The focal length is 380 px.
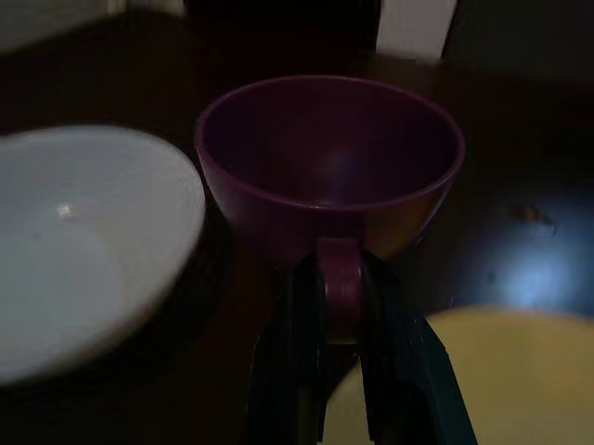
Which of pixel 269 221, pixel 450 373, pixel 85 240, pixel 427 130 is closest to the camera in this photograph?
pixel 450 373

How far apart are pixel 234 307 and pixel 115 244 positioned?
0.078 metres

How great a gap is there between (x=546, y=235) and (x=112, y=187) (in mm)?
263

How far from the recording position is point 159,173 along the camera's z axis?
20.4 cm

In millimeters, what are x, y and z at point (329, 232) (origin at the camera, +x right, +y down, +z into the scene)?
(9, 4, 107)

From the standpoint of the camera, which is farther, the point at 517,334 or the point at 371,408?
the point at 517,334

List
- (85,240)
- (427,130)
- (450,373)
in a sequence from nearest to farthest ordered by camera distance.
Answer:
(450,373), (427,130), (85,240)

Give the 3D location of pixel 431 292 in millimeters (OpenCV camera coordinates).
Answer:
(70, 39, 197)

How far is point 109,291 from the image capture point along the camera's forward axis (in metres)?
0.188

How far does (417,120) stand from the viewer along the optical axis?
158 mm

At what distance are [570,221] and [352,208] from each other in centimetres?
21.5

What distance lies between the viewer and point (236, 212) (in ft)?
0.401

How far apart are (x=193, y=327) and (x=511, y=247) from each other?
187mm

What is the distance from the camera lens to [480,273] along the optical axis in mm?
208

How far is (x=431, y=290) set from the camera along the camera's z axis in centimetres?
19.7

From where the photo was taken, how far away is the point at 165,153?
205mm

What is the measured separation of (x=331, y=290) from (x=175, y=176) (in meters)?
0.136

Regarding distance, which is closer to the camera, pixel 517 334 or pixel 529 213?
pixel 517 334

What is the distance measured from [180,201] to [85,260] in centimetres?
6.4

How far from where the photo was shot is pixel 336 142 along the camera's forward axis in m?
0.182

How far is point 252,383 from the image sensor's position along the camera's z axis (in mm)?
67

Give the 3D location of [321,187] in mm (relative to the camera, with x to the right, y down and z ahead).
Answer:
(12, -15, 189)

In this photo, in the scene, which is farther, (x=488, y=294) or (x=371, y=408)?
(x=488, y=294)
